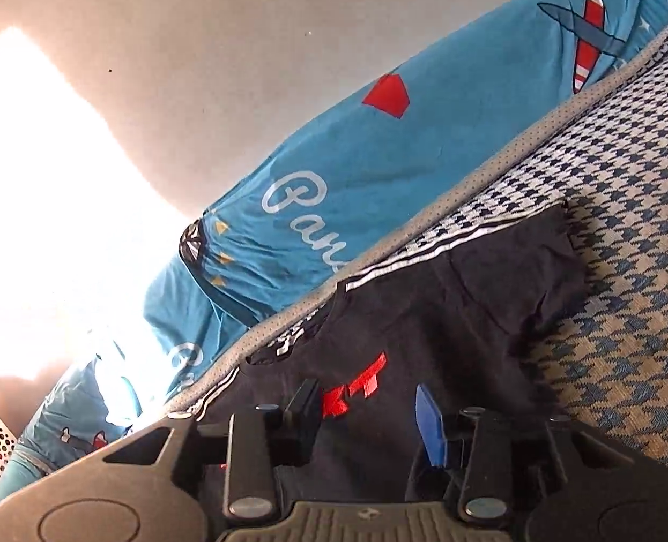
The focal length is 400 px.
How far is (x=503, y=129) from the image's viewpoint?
1.469 feet

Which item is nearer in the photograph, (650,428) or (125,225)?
(650,428)

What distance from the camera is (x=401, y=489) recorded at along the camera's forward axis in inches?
8.55

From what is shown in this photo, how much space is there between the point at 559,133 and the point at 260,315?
0.454 metres

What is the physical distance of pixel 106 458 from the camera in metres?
0.065

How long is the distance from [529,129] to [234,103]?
1.328 ft

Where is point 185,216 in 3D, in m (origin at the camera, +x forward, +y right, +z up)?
(0.601, -0.235, 0.088)

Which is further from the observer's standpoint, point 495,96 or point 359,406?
point 495,96

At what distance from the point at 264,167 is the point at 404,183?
7.48 inches

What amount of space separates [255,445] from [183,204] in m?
0.581

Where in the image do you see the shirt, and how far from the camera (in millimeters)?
(446, 309), 316 millimeters

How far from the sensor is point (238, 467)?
0.067 meters

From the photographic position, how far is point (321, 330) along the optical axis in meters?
0.421

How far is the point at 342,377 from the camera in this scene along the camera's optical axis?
1.133 feet

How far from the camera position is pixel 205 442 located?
0.082 meters

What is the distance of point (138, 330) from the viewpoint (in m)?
0.574

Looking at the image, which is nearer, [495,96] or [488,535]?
[488,535]

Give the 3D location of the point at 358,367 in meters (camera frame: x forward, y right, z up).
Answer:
(0.338, 0.021, -0.083)
